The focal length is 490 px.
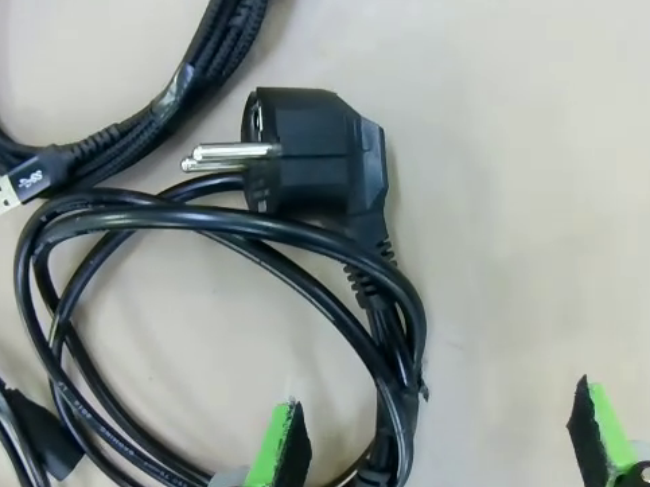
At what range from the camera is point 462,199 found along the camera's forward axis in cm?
15.2

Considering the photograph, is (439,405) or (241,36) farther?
(439,405)

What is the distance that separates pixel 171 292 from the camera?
17.6 centimetres

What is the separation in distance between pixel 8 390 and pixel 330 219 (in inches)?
6.78

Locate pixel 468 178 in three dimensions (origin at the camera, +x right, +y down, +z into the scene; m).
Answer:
(0.046, -0.021, 0.150)

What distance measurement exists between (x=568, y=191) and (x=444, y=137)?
0.146 feet

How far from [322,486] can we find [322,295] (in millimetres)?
92

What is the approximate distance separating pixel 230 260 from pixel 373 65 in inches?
3.22

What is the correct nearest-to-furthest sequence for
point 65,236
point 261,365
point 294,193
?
point 294,193, point 65,236, point 261,365

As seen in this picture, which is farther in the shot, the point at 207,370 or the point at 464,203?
the point at 207,370

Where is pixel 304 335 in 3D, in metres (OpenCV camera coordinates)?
(-0.007, 0.033, 0.170)

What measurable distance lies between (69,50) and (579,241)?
0.653 feet

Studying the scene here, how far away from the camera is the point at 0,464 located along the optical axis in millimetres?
225

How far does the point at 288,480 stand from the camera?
10.8 centimetres

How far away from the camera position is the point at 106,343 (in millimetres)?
187

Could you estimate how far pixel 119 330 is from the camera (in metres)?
0.184

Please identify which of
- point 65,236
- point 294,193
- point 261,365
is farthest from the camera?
point 261,365

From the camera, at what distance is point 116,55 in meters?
0.160

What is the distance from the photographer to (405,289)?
14.1cm

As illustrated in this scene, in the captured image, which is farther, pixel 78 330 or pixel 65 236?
pixel 78 330

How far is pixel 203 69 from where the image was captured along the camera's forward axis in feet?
0.480

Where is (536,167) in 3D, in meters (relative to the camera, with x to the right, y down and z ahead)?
(0.068, -0.025, 0.145)

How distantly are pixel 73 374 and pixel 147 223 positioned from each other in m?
0.106
